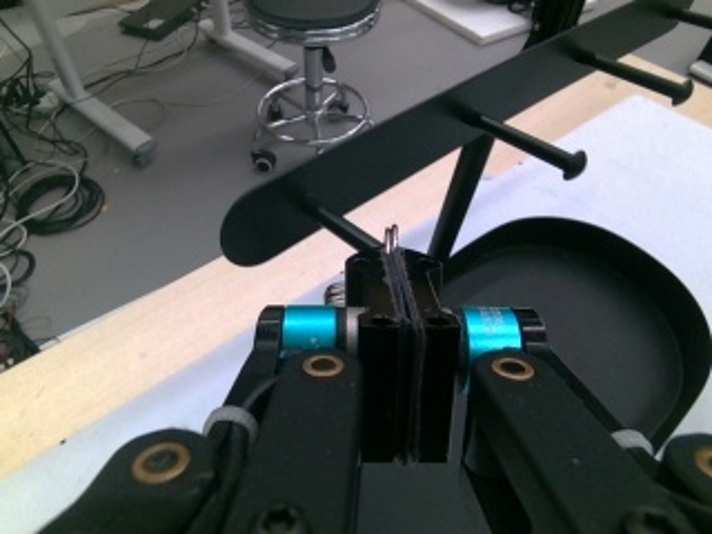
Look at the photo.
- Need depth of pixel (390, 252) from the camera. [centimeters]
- 11.6 cm
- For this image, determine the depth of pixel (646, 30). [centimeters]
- 21.4 cm
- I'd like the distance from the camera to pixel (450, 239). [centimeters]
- 24.7 cm
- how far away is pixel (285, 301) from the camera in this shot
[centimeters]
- 35.1 cm
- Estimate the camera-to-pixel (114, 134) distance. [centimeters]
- 143.7 cm
